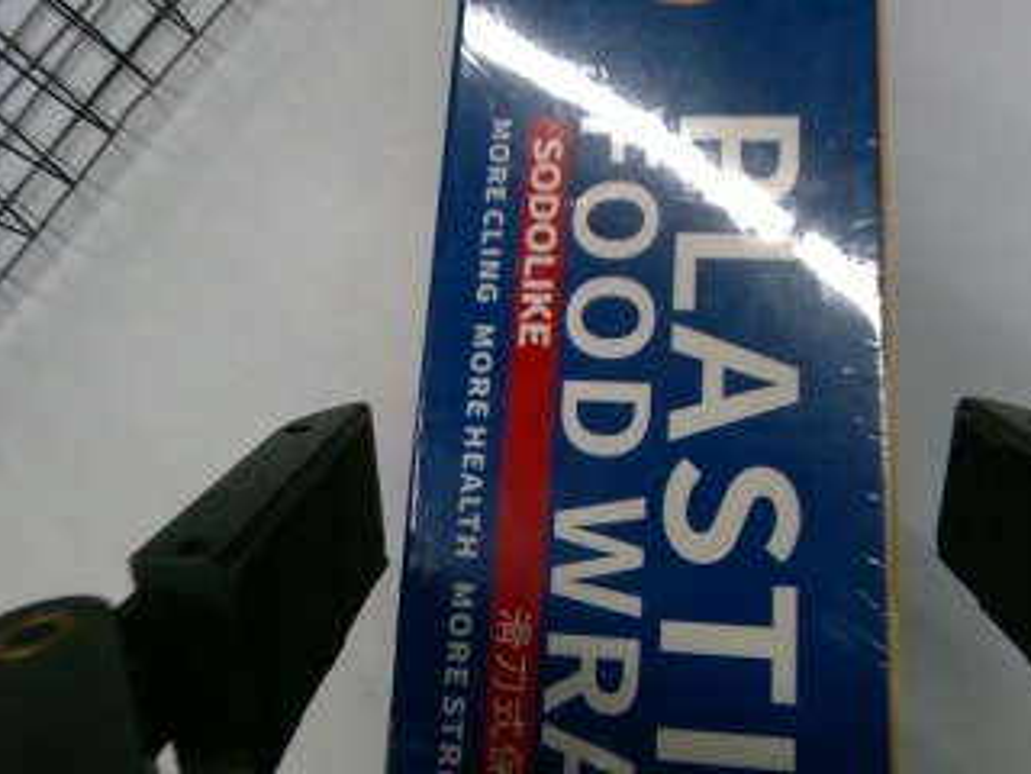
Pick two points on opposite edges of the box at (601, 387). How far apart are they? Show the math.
Actual size ≈ 4.9 cm
Endpoints: (420, 387), (881, 387)
Size in pixels = 881 - 420 = 461 px
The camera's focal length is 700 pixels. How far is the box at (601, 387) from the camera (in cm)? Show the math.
Distance = focal length × actual size / size in pixels = 700 × 4.9 / 461 = 7.4 cm
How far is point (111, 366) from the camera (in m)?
0.142
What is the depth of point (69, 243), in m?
0.147
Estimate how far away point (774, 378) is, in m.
0.073
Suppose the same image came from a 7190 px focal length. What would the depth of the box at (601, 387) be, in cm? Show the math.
Distance = focal length × actual size / size in pixels = 7190 × 4.9 / 461 = 76.4 cm
